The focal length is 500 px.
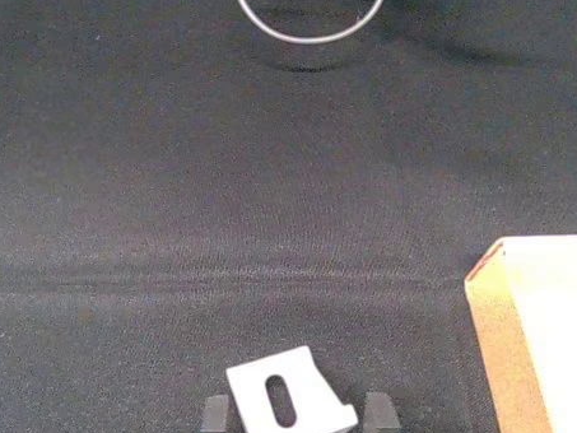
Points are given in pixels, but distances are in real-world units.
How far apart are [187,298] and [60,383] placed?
2.48 inches

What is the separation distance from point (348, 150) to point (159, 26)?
146 mm

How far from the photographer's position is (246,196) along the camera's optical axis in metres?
0.253

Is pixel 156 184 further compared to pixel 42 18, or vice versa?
pixel 42 18

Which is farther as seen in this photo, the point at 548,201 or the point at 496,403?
the point at 548,201

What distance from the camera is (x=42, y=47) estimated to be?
29.9 centimetres

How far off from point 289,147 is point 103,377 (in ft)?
0.486

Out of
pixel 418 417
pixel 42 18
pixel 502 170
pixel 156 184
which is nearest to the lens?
pixel 418 417

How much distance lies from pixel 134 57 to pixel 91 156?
0.247ft

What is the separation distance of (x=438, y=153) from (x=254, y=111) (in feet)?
0.340

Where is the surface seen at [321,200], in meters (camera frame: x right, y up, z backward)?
(0.016, 0.008, -0.256)

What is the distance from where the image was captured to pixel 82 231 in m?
0.235

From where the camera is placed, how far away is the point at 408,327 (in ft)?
0.732

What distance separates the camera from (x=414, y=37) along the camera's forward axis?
32.7 centimetres

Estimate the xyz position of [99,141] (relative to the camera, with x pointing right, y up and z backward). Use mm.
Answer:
(-101, 40, -264)

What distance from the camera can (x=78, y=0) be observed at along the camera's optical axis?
0.323 m

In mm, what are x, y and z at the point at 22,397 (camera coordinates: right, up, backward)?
(-108, -73, -192)

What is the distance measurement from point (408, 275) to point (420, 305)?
15 millimetres

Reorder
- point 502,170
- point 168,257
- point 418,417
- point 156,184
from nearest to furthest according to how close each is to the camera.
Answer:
1. point 418,417
2. point 168,257
3. point 156,184
4. point 502,170

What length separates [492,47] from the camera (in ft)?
1.079

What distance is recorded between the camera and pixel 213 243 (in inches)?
9.34

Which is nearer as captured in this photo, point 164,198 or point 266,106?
point 164,198

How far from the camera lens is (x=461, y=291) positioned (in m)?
0.235
